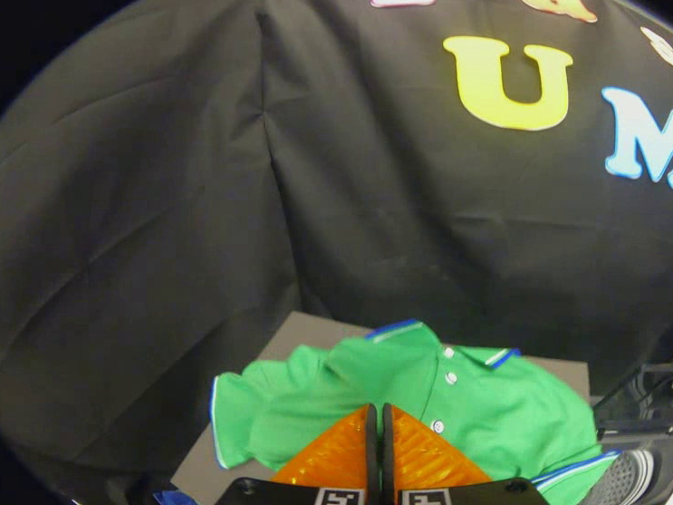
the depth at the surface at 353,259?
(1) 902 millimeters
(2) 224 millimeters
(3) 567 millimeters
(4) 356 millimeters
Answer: (1) 902 millimeters
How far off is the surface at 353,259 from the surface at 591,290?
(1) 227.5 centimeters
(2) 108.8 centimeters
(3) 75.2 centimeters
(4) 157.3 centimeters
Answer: (3) 75.2 centimeters
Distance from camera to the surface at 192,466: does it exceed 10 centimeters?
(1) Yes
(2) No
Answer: (1) Yes
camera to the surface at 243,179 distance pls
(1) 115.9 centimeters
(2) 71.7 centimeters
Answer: (2) 71.7 centimeters
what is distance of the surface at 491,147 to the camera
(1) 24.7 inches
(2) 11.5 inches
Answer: (1) 24.7 inches
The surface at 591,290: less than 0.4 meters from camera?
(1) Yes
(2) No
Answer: (2) No
